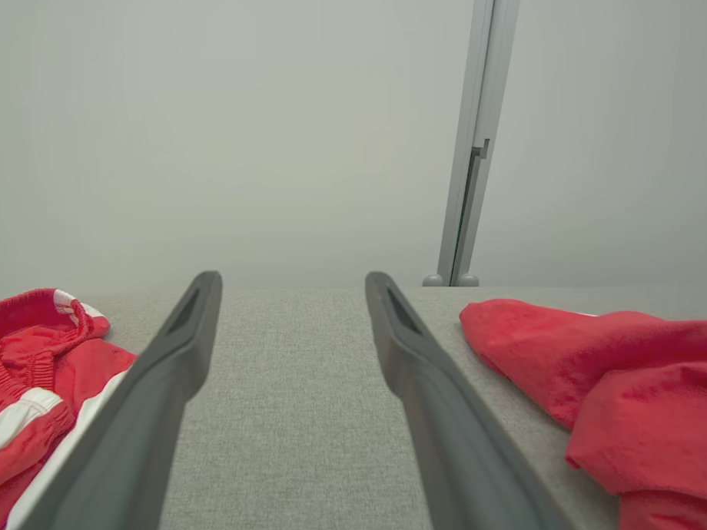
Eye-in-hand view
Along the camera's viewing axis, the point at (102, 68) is 0.558 metres out.
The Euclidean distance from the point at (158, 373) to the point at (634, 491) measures 0.231 metres.
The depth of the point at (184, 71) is 0.576 metres.
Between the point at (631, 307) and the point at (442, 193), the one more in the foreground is the point at (631, 307).
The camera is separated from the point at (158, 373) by 0.068 metres.
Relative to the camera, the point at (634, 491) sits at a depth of 0.194 metres.
